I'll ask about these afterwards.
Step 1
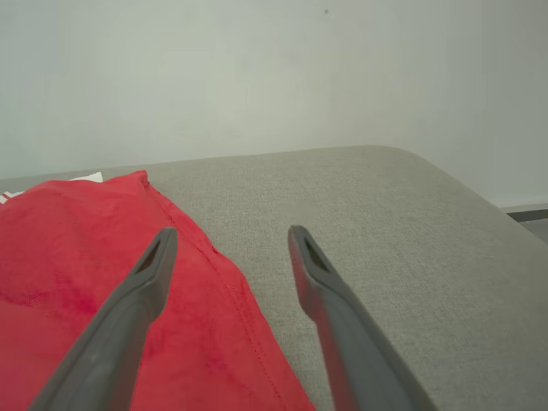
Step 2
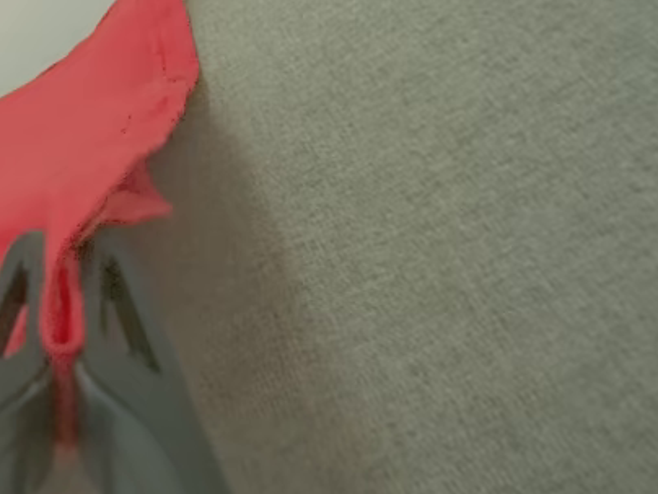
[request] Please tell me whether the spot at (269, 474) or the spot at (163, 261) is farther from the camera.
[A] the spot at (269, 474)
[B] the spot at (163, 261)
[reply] B
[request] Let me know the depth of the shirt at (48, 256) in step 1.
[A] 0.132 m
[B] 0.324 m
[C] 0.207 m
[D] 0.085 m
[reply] C
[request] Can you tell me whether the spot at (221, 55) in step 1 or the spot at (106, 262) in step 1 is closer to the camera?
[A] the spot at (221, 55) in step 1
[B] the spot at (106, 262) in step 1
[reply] B
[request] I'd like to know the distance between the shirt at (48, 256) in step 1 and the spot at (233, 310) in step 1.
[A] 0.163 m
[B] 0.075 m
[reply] A
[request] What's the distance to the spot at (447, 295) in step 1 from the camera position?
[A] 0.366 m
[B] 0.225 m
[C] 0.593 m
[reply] B
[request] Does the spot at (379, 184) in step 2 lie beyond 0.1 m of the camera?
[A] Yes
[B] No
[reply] A
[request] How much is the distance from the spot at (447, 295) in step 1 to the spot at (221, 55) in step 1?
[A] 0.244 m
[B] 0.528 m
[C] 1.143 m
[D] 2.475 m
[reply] B
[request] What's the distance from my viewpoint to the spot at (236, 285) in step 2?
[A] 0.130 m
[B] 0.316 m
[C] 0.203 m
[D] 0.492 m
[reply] C
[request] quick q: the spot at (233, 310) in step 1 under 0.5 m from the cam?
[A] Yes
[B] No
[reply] A
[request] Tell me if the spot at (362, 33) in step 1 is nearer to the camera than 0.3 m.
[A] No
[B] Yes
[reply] A
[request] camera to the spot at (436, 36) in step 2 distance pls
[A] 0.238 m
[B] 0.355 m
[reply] A
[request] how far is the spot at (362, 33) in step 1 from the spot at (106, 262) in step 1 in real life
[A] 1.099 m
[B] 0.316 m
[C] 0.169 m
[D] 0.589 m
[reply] D
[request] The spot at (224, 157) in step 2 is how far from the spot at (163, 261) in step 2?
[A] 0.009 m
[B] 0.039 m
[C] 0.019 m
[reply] B
